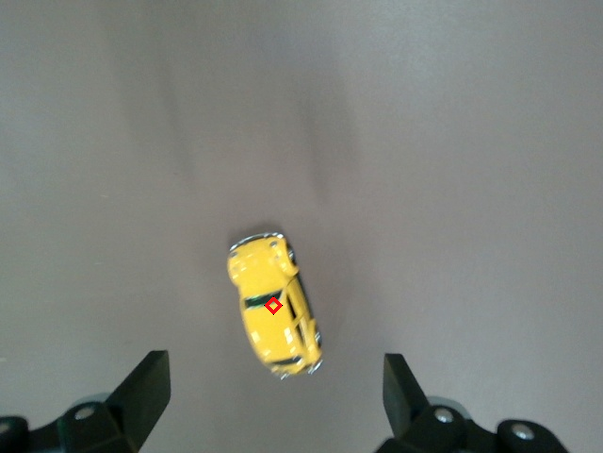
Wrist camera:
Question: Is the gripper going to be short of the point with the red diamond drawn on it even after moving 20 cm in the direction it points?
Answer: no

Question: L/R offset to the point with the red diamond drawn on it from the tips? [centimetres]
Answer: left: 1 cm

